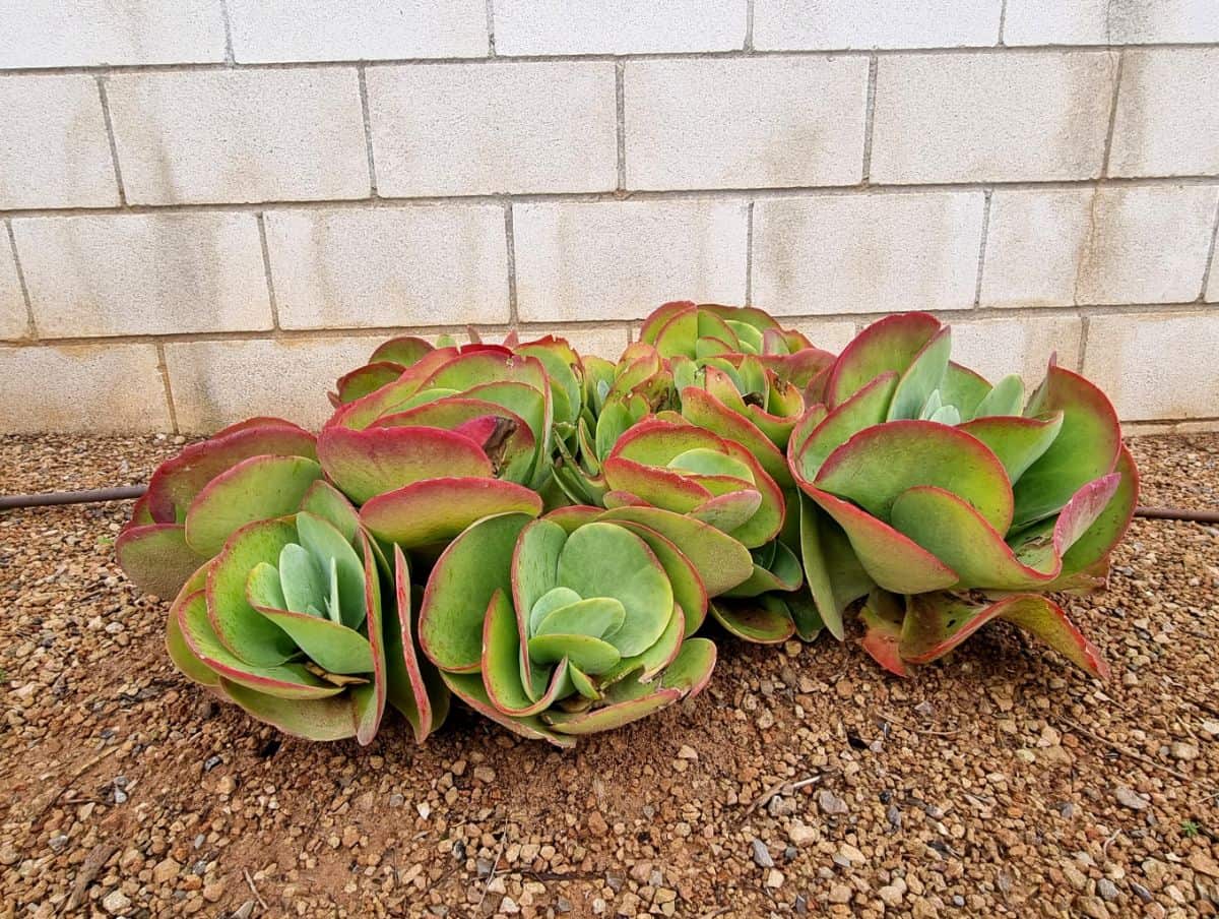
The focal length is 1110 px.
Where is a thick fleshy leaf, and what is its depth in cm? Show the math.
Position in the image: (969, 615)
Edges: (906, 618), (1093, 645)
Size in the image = √((1093 - 906)² + (645 - 618)²) = 189 px
Physical size ≈ 22.4 cm
Distance = focal length × physical size / size in the image = 1110 × 22.4 / 189 = 131.6 cm
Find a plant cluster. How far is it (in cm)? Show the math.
Position in the image: (621, 523)
Edges: (130, 573), (1133, 464)
Size in the image = √((1133 - 130)² + (573 - 464)²) = 1009 px
Physical size ≈ 112.5 cm
Distance = focal length × physical size / size in the image = 1110 × 112.5 / 1009 = 123.8 cm
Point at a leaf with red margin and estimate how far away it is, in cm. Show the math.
Position in the image: (986, 543)
Edges: (894, 527), (1077, 539)
Size in the image = √((1077 - 894)² + (539 - 527)²) = 183 px
Physical size ≈ 20.0 cm
Distance = focal length × physical size / size in the image = 1110 × 20.0 / 183 = 121.3 cm
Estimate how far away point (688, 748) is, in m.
1.268
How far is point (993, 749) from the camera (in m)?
1.267
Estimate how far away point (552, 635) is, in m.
1.113
